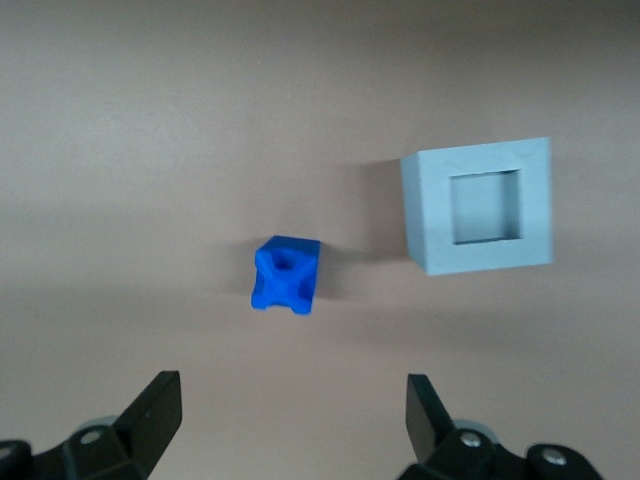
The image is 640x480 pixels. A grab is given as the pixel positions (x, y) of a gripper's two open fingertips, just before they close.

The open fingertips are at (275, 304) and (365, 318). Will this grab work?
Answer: No

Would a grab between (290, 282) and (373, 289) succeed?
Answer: No

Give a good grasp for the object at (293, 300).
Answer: [[244, 271], [329, 281]]

